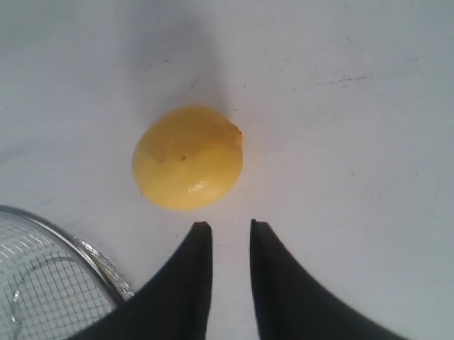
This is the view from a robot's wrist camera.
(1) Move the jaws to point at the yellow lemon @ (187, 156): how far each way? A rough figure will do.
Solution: left: 2 cm, then up: 1 cm
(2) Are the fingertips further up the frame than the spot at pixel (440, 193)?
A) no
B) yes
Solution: A)
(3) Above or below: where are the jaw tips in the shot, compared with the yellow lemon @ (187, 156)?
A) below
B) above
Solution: A)
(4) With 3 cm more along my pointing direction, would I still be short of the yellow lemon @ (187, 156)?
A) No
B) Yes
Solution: B)
